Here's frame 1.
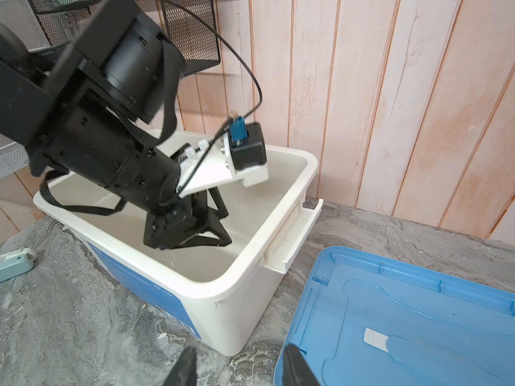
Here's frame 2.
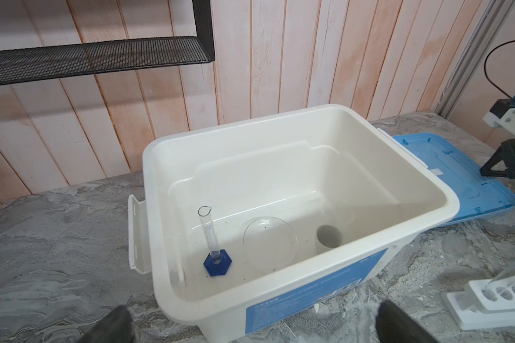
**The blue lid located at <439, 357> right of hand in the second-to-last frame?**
yes

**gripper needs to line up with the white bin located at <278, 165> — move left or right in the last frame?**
right

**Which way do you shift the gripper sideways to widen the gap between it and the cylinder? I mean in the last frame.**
right

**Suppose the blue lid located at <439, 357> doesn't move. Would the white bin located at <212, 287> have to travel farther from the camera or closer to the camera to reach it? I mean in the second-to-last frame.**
farther

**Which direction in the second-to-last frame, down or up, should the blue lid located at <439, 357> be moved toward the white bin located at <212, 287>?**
up

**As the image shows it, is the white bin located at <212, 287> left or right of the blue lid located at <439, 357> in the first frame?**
left

